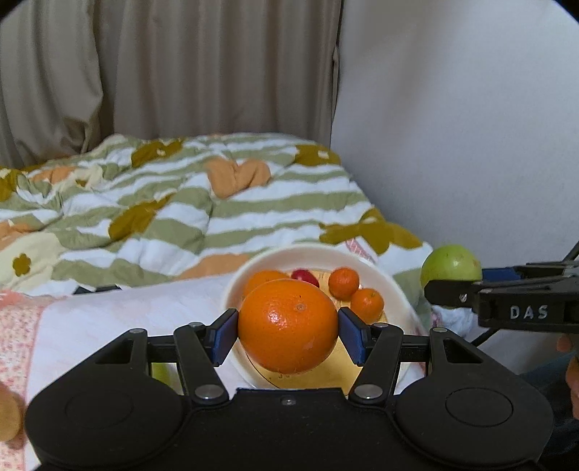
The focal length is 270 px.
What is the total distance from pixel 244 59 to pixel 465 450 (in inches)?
54.17

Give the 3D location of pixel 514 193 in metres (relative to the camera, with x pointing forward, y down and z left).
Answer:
(0.472, -0.142, -0.539)

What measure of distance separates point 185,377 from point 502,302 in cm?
14.1

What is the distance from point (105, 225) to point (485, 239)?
3.373ft

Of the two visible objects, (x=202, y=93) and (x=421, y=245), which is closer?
(x=421, y=245)

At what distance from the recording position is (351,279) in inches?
11.73

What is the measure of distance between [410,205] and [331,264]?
2.162 ft

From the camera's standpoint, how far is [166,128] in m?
1.159

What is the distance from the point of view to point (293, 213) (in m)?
0.743

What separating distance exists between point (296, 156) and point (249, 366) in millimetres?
892

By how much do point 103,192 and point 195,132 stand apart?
63.5cm

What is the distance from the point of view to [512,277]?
16.0cm

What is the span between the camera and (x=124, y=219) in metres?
0.631

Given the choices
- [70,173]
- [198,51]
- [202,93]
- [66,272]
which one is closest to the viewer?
[66,272]

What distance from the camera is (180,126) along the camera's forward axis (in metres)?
1.172

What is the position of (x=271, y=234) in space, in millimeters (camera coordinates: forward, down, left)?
(627, -42, 41)

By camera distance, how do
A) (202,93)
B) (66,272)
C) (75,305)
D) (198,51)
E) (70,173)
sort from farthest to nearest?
(202,93)
(198,51)
(70,173)
(66,272)
(75,305)

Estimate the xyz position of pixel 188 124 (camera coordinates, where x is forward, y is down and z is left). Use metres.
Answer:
(1.174, -0.638, 0.505)

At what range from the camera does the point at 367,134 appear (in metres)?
1.001

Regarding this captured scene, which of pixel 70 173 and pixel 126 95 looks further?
pixel 126 95

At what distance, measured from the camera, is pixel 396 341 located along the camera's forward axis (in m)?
0.091

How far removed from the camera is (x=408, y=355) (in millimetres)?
94

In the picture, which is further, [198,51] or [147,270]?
[198,51]
